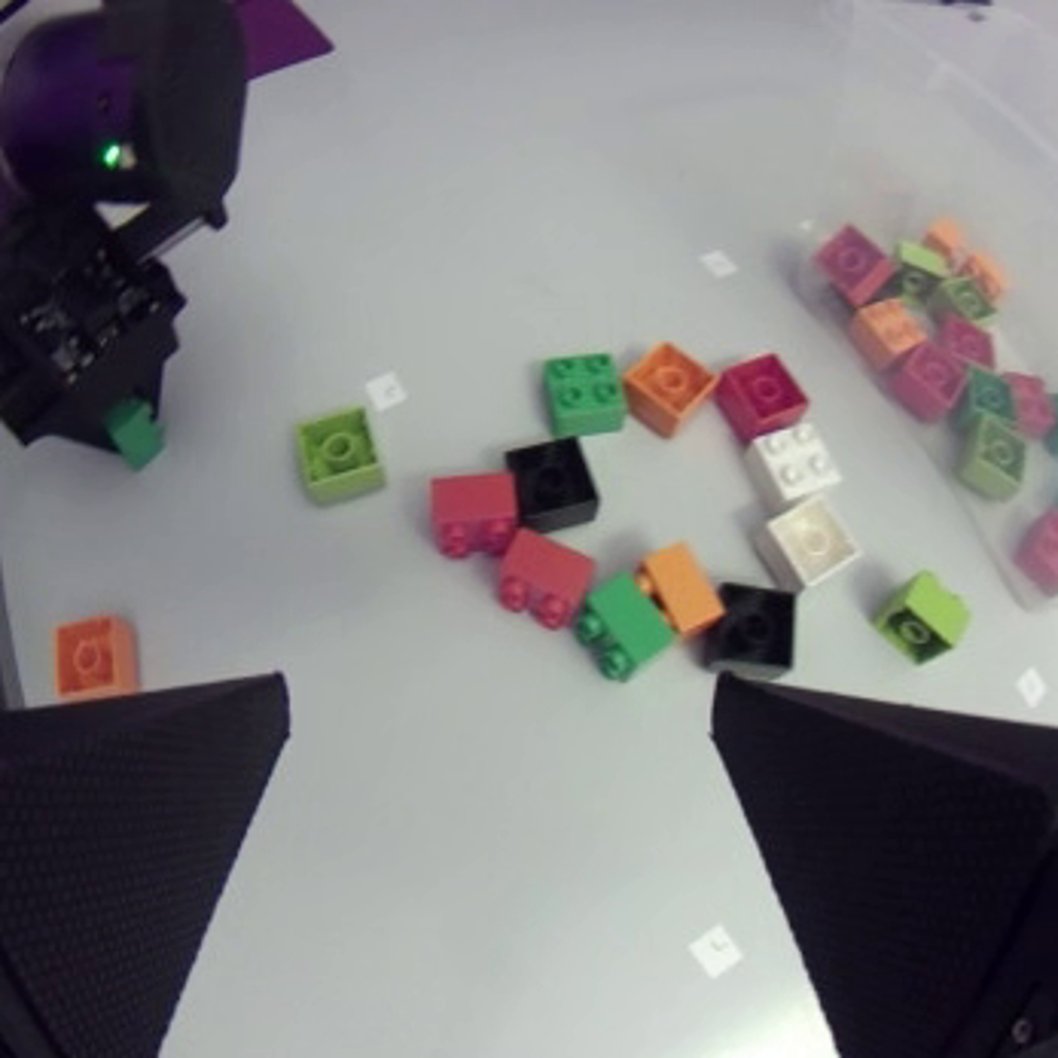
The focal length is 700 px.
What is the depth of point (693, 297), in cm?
35.0
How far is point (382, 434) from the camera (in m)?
0.31
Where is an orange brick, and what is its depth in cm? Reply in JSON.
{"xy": [669, 382], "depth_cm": 30.9}
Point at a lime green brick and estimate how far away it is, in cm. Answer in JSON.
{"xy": [925, 614], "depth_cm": 24.2}
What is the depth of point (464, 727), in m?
0.26
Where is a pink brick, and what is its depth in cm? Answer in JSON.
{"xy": [763, 400], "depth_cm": 29.8}
